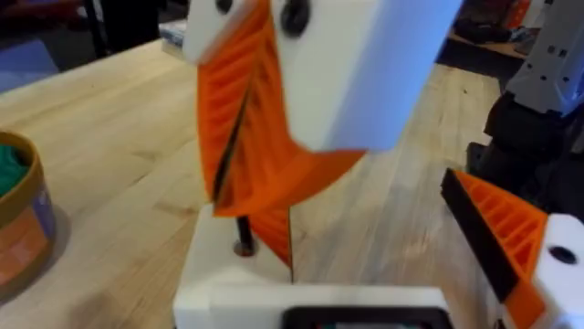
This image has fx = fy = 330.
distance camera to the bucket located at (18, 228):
25.2 cm
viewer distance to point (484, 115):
66.8 cm
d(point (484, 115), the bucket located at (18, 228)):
74.4 cm
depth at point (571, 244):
11.5 cm
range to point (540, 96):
36.9 cm
